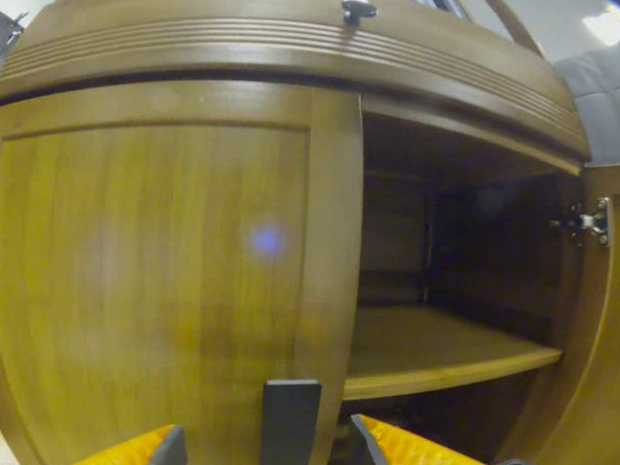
distance from camera to the handle at (284, 443): 0.162 metres
camera depth of the spot at (303, 37): 0.202 metres
nearest to cam (the spot at (388, 393)|the spot at (154, 187)): the spot at (154, 187)
distance from camera to the spot at (156, 190): 0.182 metres
